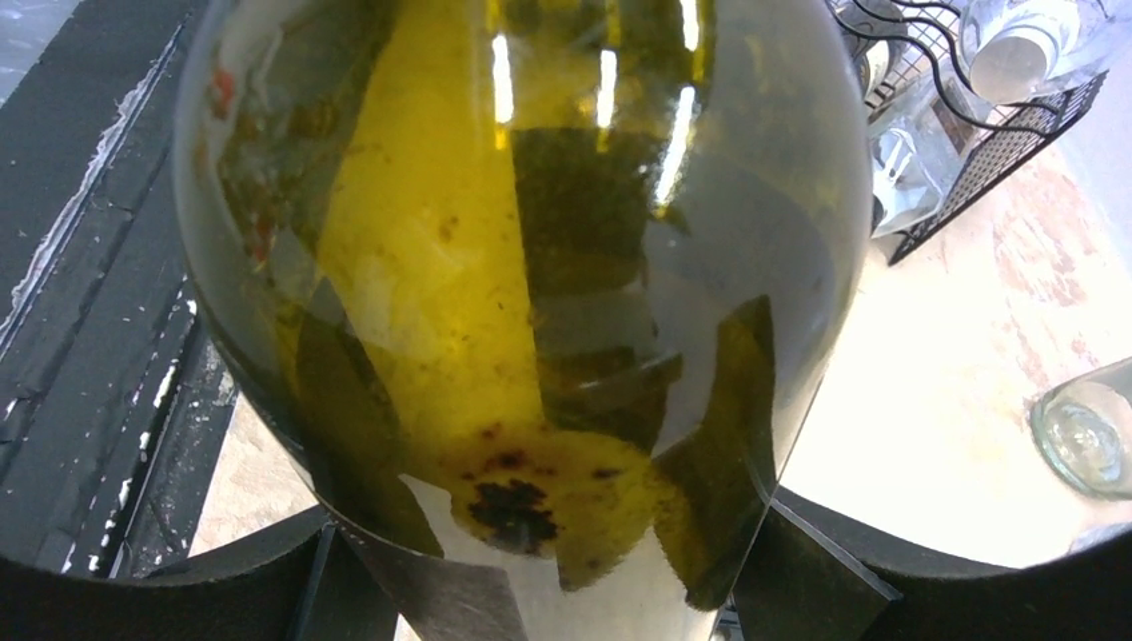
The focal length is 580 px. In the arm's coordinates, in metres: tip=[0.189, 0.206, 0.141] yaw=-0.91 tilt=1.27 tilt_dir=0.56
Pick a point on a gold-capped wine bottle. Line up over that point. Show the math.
Gold-capped wine bottle: pixel (525, 194)
Where the gripper would land: (567, 470)
Offset right in the picture ≈ -0.036 m
Offset up in the picture ≈ -0.007 m (measured in the arm's xy plane; from this camera angle, the point appears above the landing spot)
Picture right, in the arm's axes = (cos(yaw), sin(yaw)) = (cos(-0.91), sin(-0.91)) = (0.614, -0.790)
Picture up, in the arm's axes = (-sin(yaw), cos(yaw)) = (0.790, 0.614)
Move = offset right · picture right + offset up · picture up = -0.036 · (0.614, -0.790) + (-0.007) · (0.790, 0.614) = (-0.028, 0.024) m
New position = tip + move = (0.189, 0.206) + (-0.028, 0.024) = (0.161, 0.230) m
Length of the move = √((-0.028)² + 0.024²) = 0.037 m
Lined up before the move (within 0.02 m)? 0.037 ≥ 0.02, so no
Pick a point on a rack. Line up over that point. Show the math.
Rack: pixel (1024, 126)
Where the gripper would land: (567, 470)
Offset right in the picture ≈ 0.289 m
Offset up in the picture ≈ 0.230 m
Picture right, in the arm's axes = (cos(yaw), sin(yaw)) = (cos(-0.91), sin(-0.91)) = (0.614, -0.790)
Picture up, in the arm's axes = (-sin(yaw), cos(yaw)) = (0.790, 0.614)
Move = offset right · picture right + offset up · picture up = 0.289 · (0.614, -0.790) + 0.230 · (0.790, 0.614) = (0.359, -0.087) m
New position = tip + move = (0.189, 0.206) + (0.359, -0.087) = (0.548, 0.119) m
Length of the move = √(0.359² + (-0.087)²) = 0.369 m
Lined up before the move (within 0.02 m)? 0.369 ≥ 0.02, so no
